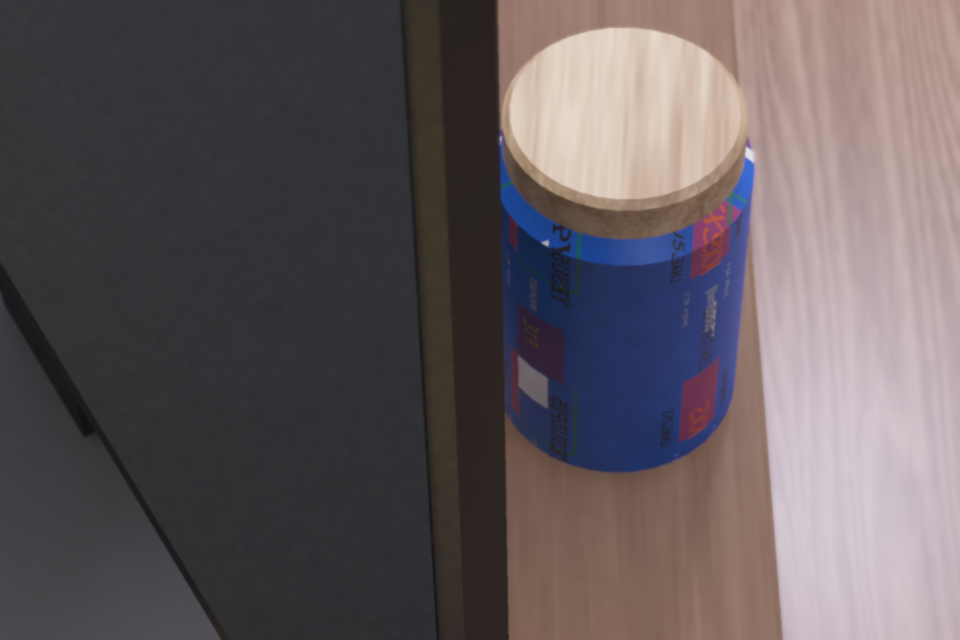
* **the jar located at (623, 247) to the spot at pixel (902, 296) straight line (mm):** 970
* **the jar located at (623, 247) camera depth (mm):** 676
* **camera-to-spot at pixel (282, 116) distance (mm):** 394
